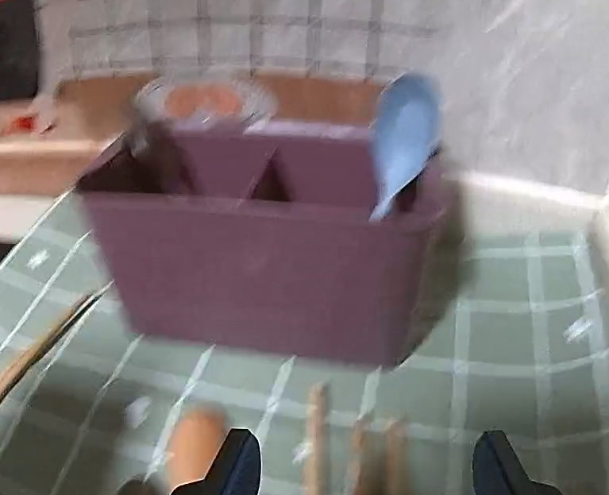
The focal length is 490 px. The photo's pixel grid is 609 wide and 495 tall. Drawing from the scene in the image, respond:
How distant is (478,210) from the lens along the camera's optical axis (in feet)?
1.126

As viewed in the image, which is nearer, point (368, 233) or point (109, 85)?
point (368, 233)

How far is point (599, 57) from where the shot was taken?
26.2 cm

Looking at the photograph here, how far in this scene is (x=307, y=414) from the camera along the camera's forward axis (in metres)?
0.248

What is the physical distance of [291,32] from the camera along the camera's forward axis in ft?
1.034

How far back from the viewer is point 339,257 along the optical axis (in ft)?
0.739

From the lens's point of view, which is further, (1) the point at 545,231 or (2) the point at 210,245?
(1) the point at 545,231

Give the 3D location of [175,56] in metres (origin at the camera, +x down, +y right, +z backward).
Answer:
(-0.147, -0.100, -0.345)

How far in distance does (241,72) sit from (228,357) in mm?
202

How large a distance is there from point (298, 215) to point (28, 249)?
0.267 metres

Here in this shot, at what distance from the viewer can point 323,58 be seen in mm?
321

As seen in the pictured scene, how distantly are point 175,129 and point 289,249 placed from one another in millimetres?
119

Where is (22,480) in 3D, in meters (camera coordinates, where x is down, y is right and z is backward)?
(0.119, -0.160, -0.214)

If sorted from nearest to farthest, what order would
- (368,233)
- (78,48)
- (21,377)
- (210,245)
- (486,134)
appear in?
(368,233) < (210,245) < (21,377) < (486,134) < (78,48)

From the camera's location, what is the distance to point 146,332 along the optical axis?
0.964 feet

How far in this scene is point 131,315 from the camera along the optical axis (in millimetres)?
286

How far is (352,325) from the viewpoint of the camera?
0.831 ft

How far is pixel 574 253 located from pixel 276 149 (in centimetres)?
21.5

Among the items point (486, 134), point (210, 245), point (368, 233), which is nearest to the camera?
point (368, 233)

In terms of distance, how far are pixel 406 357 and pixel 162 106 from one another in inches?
10.55

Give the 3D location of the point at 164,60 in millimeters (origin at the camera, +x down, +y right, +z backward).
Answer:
(-145, -110, -349)

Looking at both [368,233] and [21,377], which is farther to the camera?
[21,377]

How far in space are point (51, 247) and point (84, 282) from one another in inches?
2.20
